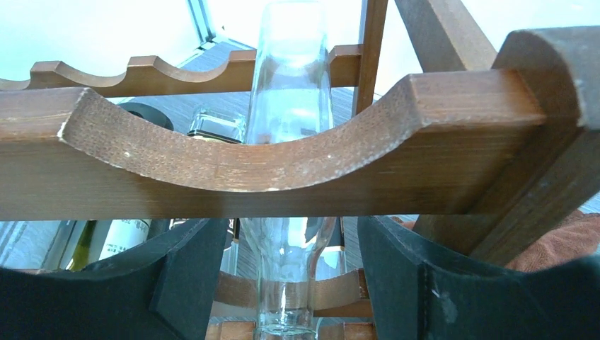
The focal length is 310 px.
Input: What's the approach distance from the fingertips to the brown cloth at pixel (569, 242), in m? Round it. Reply in plain English.
Output: Around 0.04 metres forward.
Input: Tell me whether the wine rack at pixel (469, 151) is left or right of the end effector. Reply in plain English.
Output: Right, as far as I can tell.
Input: For this image, determine the depth of the wine rack at pixel (469, 151). Use m. Round it. Reply in plain English.
Output: Approximately 0.06 metres.
